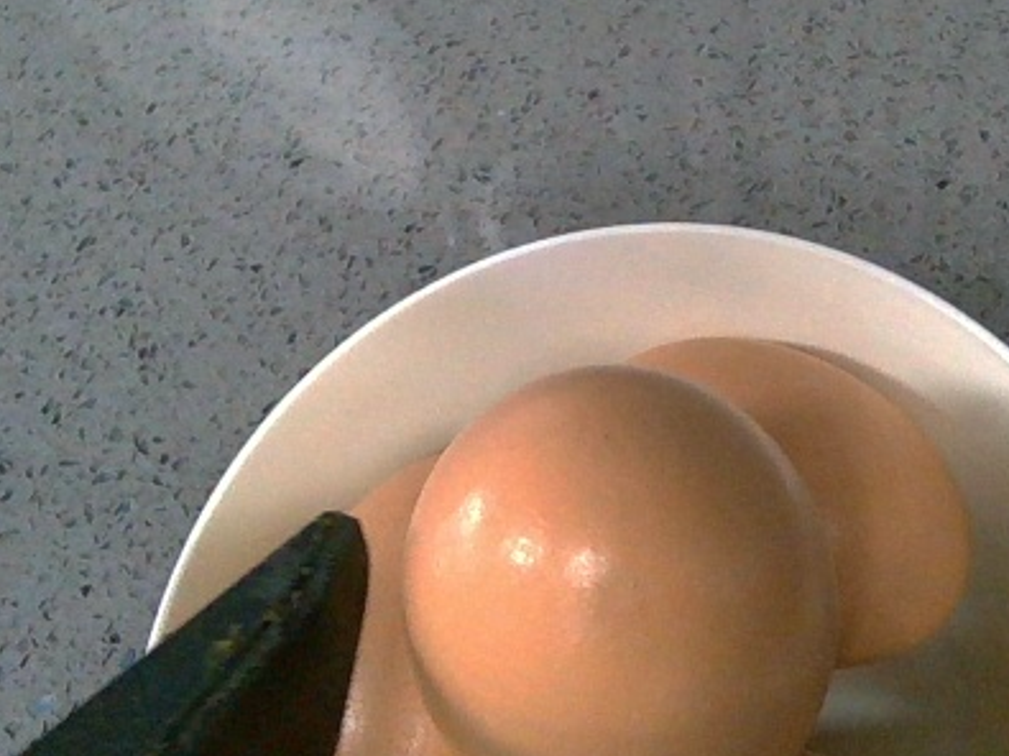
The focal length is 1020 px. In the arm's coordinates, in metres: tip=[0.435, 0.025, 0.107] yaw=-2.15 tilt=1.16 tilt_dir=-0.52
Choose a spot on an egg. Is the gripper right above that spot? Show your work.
Egg: pixel (624, 581)
Spot straight below the gripper: (730, 542)
Offset right in the picture ≈ -0.008 m
Offset up in the picture ≈ -0.010 m
Picture right, in the arm's axes = (cos(yaw), sin(yaw)) = (cos(-2.15), sin(-2.15)) = (-0.547, -0.837)
Picture up, in the arm's axes = (-sin(yaw), cos(yaw)) = (0.837, -0.547)
Move = offset right × picture right + offset up × picture up = -0.008 × (-0.547, -0.837) + (-0.010) × (0.837, -0.547) = (-0.004, 0.012) m
Target = tip + move = (0.435, 0.025) + (-0.004, 0.012) = (0.431, 0.037) m
Length of the move = √((-0.004)² + 0.012²) = 0.013 m
Lined up (within 0.02 m)? 0.013 < 0.02, so yes
